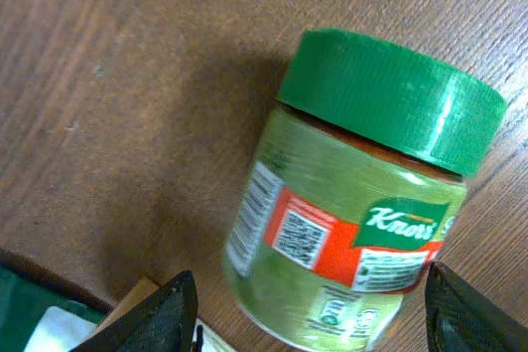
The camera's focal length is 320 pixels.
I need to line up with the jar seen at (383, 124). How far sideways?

Right by 2.0 cm.

